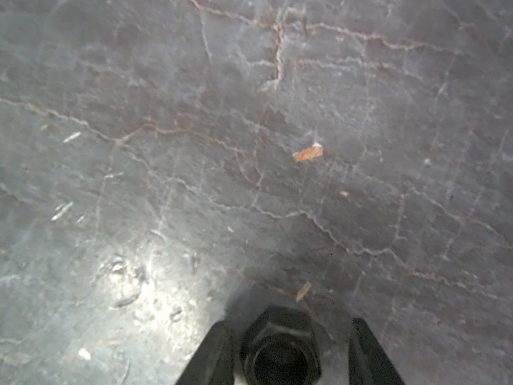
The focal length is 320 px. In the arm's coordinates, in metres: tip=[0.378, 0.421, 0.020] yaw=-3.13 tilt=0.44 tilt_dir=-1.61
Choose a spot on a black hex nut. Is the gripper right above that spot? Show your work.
Black hex nut: pixel (281, 355)
Spot straight below the gripper: (293, 346)
Error right in the picture ≈ -0.004 m
Error up in the picture ≈ -0.002 m
Picture right, in the arm's axes = (cos(yaw), sin(yaw)) = (cos(-3.13), sin(-3.13)) = (-1.000, -0.012)
Picture up, in the arm's axes = (-sin(yaw), cos(yaw)) = (0.012, -1.000)
Move = error right · picture right + error up · picture up = -0.004 · (-1.000, -0.012) + (-0.002) · (0.012, -1.000) = (0.004, 0.002) m
New position = tip + move = (0.378, 0.421) + (0.004, 0.002) = (0.382, 0.423) m
Distance to move = √(0.004² + 0.002²) = 0.004 m
Lined up (within 0.02 m)? 0.004 < 0.02, so yes
